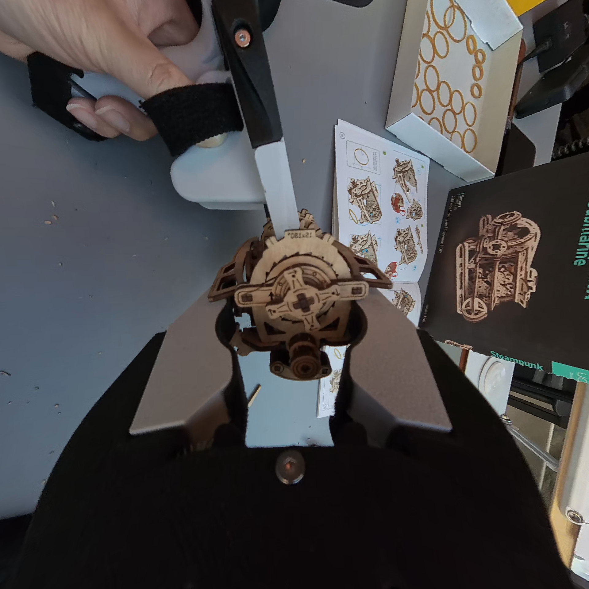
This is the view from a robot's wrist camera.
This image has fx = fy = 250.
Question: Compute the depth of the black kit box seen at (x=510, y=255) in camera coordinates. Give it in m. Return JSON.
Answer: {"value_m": 0.255}

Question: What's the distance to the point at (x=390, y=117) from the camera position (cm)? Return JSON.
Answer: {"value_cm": 26.1}

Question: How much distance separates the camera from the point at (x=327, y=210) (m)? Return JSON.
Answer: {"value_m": 0.245}

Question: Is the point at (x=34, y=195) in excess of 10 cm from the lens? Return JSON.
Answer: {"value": true}

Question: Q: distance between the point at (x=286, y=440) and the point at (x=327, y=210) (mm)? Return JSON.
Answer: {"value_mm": 235}

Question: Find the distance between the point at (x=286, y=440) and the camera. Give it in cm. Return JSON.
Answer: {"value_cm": 25.2}

